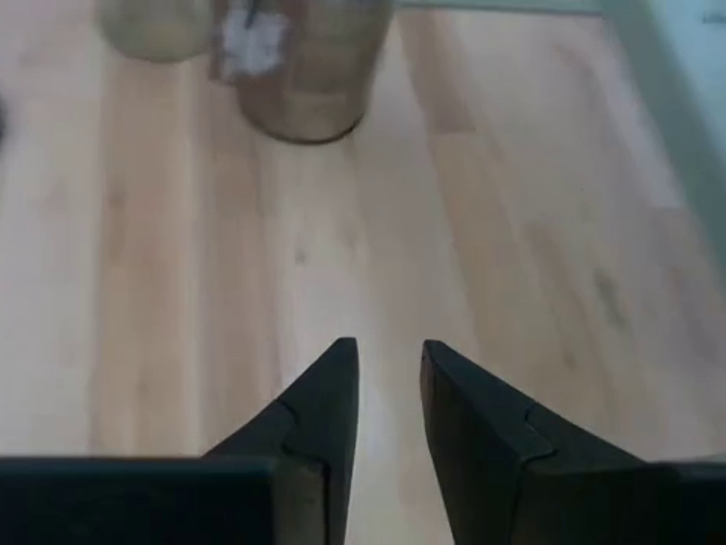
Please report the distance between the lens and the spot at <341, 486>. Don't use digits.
Seven centimetres.

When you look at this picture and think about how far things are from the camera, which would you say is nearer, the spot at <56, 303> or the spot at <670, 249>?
The spot at <56, 303>.

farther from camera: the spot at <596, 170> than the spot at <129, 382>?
Yes.

